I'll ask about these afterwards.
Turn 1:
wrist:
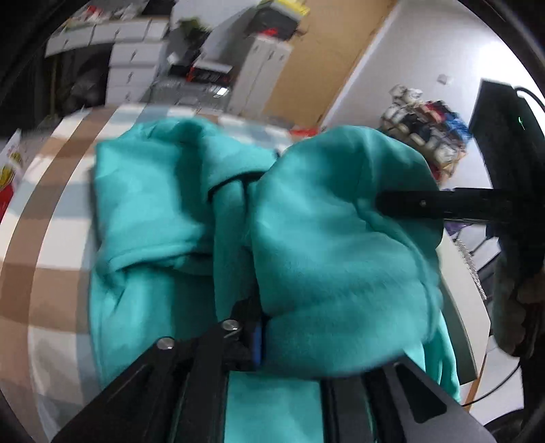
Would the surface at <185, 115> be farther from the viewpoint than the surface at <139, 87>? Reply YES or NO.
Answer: NO
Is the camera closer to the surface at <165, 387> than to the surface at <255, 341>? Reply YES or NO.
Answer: YES
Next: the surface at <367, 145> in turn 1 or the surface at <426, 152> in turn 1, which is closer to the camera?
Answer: the surface at <367, 145> in turn 1
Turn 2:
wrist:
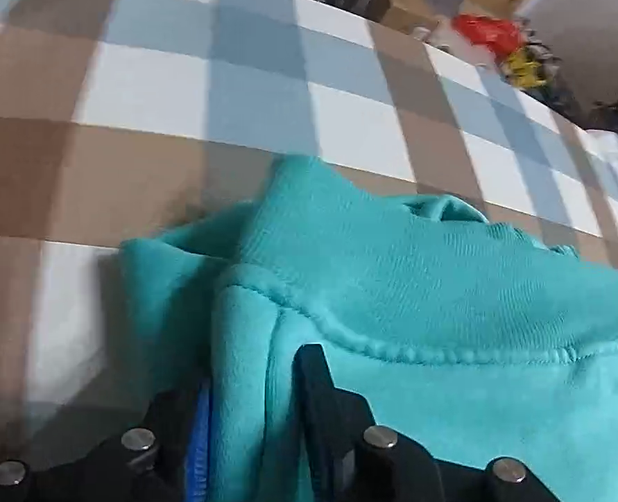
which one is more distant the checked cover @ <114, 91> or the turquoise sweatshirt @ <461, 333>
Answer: the checked cover
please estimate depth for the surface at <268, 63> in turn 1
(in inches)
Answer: approx. 37.0 inches
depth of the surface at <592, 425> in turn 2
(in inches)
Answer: approx. 6.2 inches
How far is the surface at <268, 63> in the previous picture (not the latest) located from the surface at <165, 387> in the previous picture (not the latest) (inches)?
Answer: approx. 54.1 inches
